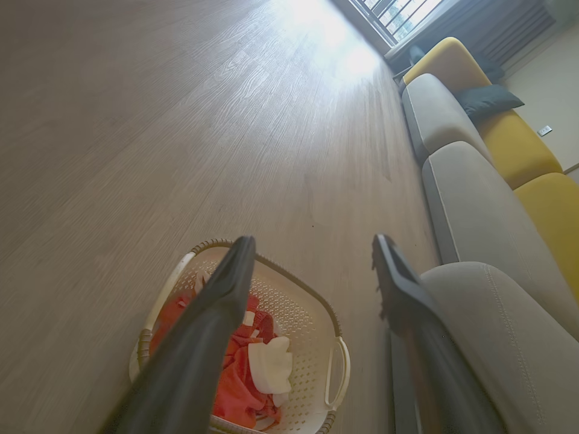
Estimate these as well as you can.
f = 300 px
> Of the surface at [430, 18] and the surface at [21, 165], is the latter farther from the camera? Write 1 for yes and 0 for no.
0
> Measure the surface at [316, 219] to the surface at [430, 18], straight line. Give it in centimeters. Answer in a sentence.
Measured in 3D, the distance from the surface at [316, 219] to the surface at [430, 18] is 349 cm.
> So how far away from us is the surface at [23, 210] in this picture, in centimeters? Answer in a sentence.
The surface at [23, 210] appears at a camera distance of 48 cm.
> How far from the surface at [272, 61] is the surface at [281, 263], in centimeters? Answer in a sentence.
The segment joining the surface at [281, 263] and the surface at [272, 61] has a length of 99 cm.
